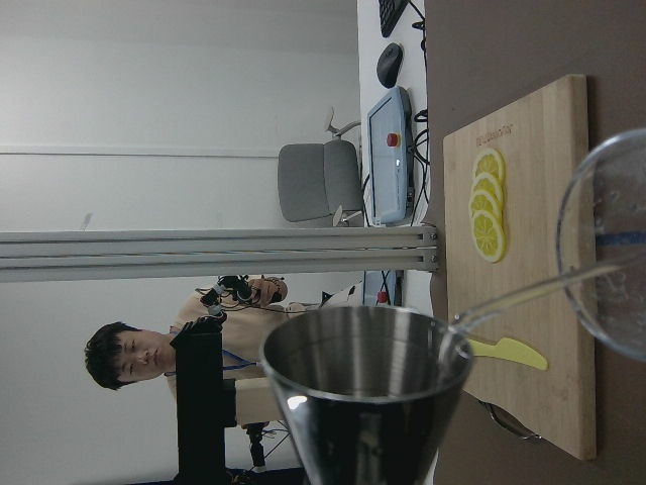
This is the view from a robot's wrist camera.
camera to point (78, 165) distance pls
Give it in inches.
The depth is 95.6 inches.
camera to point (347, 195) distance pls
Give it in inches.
The depth is 95.7 inches.
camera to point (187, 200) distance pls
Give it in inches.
The depth is 99.7 inches.
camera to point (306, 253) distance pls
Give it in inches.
The depth is 25.3 inches.
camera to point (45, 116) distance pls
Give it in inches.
The depth is 94.8 inches.
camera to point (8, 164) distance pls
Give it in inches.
The depth is 92.9 inches.
